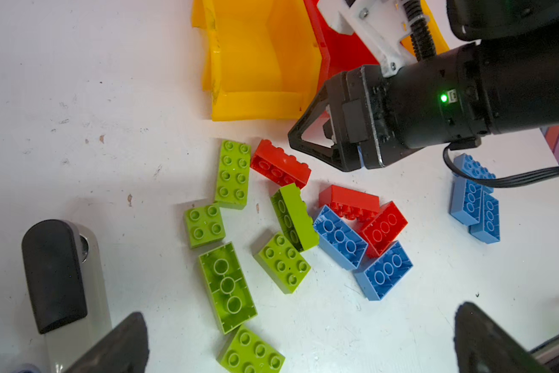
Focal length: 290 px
- Which is farther from the fingertips of the gripper in this image, the yellow bin near column 262, row 71 or the studded green lego near column 290, row 208? Answer in JSON.
- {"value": "yellow bin"}
- Does the lime green lego near column 250, row 358 appear to the right of the jaws? Answer in JSON.
- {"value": false}
- Is the lime green lego near column 250, row 358 at a smaller or larger distance from the camera than the yellow bin near column 262, row 71? Say closer or farther. Answer in JSON.
- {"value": "closer"}
- Which sideways direction, as seen in the image, moves the gripper away from the lime green brick near column 230, row 296? Answer in JSON.
- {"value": "right"}
- If the robot picked up the lime green brick near column 230, row 296 and carried it over to the yellow bin near column 262, row 71, would it move up or down in the image? Answer in JSON.
- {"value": "up"}
- Is the yellow bin near column 262, row 71 positioned nearer to the camera than the lime green brick near column 230, row 296, or farther away from it? Answer with closer or farther. Answer in JSON.
- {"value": "farther"}
